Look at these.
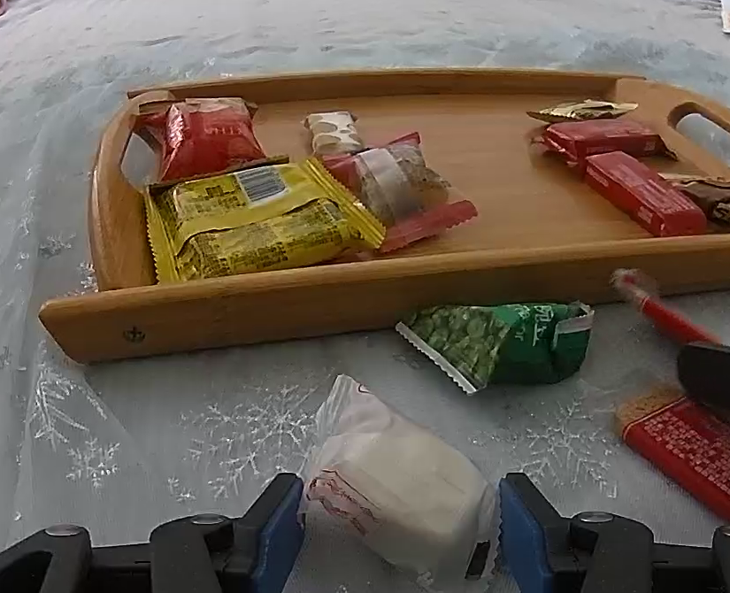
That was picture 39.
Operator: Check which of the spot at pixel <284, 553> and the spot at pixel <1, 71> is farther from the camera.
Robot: spot at pixel <1, 71>
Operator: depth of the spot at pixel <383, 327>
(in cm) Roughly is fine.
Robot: 23
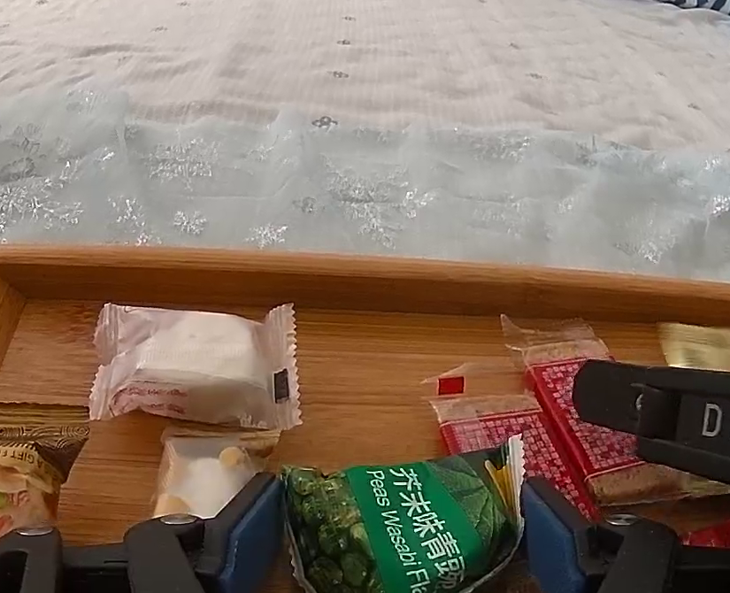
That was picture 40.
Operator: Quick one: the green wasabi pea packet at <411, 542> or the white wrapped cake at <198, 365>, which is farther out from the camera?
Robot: white wrapped cake
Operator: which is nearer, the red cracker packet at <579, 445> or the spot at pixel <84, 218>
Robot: red cracker packet at <579, 445>
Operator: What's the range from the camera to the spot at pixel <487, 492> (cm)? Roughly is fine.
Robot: 15
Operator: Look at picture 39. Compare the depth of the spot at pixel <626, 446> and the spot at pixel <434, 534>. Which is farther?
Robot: spot at pixel <626, 446>
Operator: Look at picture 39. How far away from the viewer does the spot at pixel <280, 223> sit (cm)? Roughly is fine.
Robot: 26
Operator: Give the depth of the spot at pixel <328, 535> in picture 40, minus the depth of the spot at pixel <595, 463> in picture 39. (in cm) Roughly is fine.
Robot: -5
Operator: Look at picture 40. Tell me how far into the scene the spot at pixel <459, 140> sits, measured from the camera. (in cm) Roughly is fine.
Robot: 36
